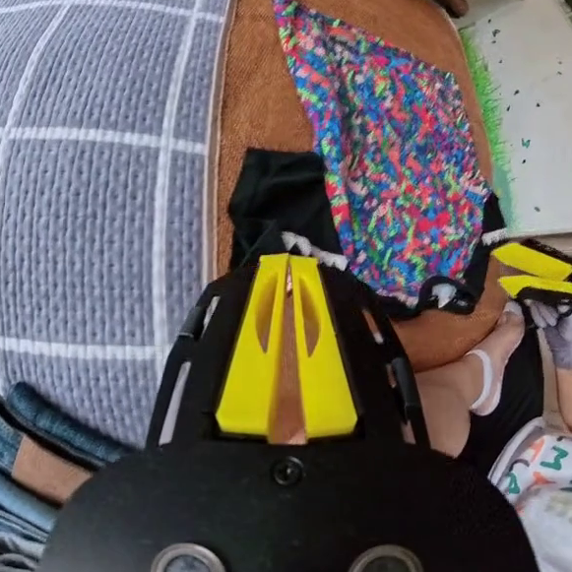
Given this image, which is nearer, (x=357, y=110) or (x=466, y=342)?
(x=357, y=110)

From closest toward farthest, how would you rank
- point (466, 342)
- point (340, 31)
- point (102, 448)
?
point (102, 448) < point (340, 31) < point (466, 342)

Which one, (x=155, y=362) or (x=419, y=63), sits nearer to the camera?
(x=155, y=362)

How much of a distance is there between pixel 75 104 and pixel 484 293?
1.136 m

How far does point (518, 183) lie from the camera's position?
5.550ft

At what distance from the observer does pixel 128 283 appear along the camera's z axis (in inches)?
14.37

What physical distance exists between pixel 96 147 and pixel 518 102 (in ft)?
9.262

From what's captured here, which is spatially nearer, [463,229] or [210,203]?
[210,203]

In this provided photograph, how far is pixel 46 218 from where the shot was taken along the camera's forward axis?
306mm

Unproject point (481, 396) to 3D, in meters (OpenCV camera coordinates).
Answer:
(0.577, 0.341, 0.670)

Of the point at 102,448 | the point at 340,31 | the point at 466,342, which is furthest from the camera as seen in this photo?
the point at 466,342

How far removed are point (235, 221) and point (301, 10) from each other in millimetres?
546

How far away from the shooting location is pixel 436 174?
65.4cm

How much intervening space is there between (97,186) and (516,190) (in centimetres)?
266.2

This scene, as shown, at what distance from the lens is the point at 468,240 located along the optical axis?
67.8 cm

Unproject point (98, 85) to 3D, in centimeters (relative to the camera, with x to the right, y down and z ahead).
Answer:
(-30.9, -31.6, 31.0)

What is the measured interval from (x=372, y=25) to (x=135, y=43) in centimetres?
67.6

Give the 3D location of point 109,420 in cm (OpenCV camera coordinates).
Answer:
(-26.9, 21.3, 35.1)

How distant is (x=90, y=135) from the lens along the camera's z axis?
1.046 ft

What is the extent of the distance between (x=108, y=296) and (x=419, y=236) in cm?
64.6

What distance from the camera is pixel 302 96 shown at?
0.461 metres

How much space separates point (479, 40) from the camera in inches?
59.61

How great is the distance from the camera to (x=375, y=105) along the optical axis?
21.83 inches
